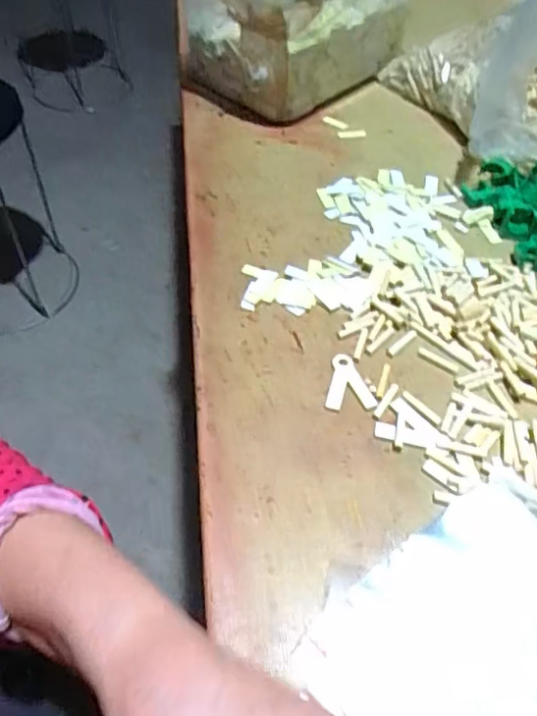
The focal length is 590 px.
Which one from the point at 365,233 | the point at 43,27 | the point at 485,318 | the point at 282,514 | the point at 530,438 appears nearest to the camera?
the point at 282,514

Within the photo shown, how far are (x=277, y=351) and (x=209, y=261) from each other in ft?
0.340

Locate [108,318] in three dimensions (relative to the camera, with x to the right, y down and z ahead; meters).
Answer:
(-0.368, -0.089, 1.358)

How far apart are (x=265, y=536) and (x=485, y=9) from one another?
0.786 metres

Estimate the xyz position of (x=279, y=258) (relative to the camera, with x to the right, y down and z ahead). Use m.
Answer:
(0.008, -0.078, 0.469)

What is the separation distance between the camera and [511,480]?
340 millimetres

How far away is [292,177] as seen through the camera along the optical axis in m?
0.532

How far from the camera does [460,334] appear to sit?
1.345 ft

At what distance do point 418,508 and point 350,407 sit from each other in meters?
0.077

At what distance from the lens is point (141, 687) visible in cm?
19.0

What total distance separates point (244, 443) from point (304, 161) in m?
0.313

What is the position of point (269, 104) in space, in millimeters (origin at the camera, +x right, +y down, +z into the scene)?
(1, -254, 605)

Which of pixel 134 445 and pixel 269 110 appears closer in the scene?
pixel 269 110

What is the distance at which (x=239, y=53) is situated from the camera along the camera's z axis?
57.5 cm

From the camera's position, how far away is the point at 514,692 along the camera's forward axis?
267mm

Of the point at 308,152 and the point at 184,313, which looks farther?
the point at 184,313

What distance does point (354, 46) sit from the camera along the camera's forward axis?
0.611m

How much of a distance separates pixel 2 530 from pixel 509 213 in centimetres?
42.7

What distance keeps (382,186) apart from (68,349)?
96.7cm

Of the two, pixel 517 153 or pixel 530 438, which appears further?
pixel 517 153

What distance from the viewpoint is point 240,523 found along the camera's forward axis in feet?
1.036

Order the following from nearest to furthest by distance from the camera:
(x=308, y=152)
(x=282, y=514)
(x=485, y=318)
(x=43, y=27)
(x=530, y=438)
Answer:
(x=282, y=514) < (x=530, y=438) < (x=485, y=318) < (x=308, y=152) < (x=43, y=27)

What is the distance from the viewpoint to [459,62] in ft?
1.908
